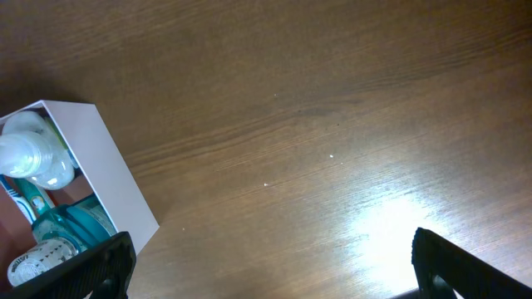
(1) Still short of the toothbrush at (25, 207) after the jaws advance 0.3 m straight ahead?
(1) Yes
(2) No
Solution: 2
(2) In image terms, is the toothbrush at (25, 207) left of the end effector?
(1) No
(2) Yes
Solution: 2
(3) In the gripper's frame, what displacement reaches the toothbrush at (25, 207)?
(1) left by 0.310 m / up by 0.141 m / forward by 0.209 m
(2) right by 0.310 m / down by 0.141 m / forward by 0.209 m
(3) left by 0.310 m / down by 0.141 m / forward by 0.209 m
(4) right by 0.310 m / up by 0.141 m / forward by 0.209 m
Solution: 3
